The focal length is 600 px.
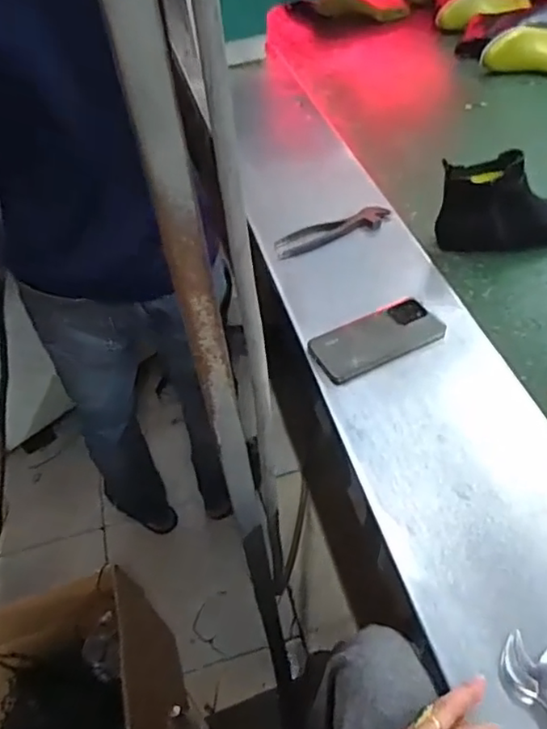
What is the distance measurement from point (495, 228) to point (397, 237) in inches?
5.85

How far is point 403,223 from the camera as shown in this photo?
3.152 feet

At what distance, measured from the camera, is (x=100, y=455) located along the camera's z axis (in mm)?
1204

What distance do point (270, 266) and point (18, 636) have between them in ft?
2.655

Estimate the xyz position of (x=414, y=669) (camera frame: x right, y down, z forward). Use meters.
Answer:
(0.124, 0.269, 0.516)

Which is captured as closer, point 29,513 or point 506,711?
point 506,711

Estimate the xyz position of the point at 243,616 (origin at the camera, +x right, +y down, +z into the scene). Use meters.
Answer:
(-0.066, 0.561, 1.322)

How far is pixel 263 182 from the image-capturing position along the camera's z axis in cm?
105.9

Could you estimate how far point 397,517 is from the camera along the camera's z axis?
0.622m

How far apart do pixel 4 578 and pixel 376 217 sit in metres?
1.228

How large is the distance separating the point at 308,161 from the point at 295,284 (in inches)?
13.07

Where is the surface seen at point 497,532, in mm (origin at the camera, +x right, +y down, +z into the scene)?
(229, 172, 602)

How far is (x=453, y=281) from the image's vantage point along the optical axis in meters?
0.894

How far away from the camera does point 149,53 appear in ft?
1.107

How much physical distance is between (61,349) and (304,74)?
900 millimetres

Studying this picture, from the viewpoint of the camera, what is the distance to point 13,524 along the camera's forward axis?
1.491m

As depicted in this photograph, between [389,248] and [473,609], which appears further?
[389,248]

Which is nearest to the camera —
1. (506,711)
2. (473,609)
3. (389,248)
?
(506,711)

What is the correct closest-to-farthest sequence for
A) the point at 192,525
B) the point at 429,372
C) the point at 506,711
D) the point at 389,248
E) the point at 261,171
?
the point at 506,711 → the point at 429,372 → the point at 389,248 → the point at 261,171 → the point at 192,525

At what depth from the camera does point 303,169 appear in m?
1.095

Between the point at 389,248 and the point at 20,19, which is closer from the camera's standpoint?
the point at 20,19

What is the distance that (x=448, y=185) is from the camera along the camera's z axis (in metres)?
0.885

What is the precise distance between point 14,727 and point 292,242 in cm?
95.2
